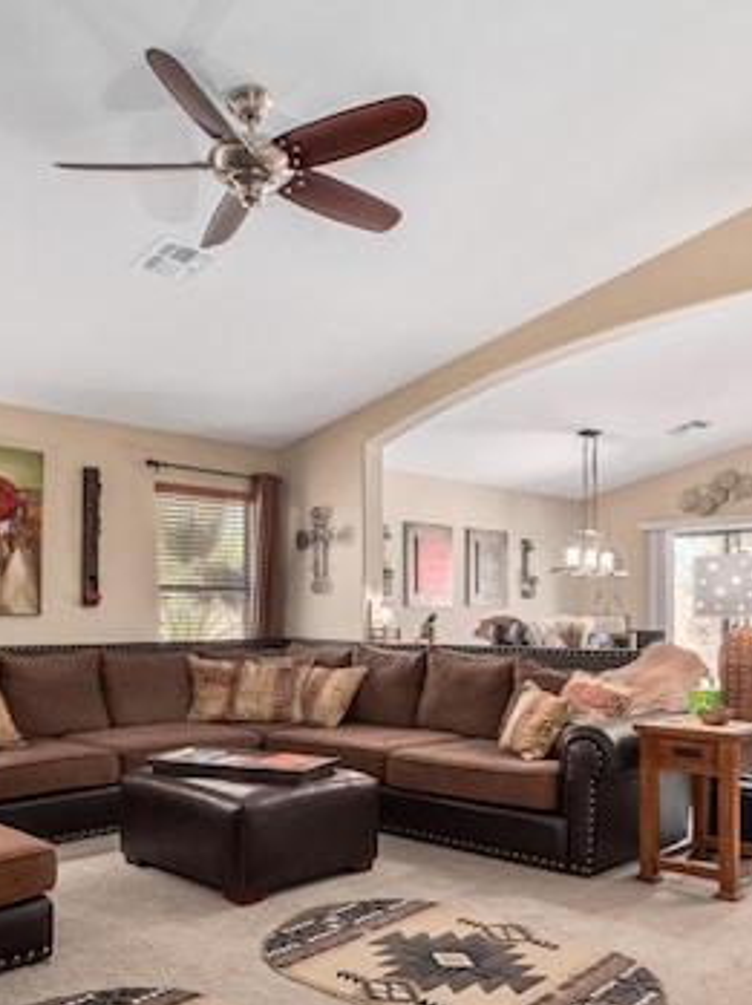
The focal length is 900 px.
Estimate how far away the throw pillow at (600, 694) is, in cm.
435.2
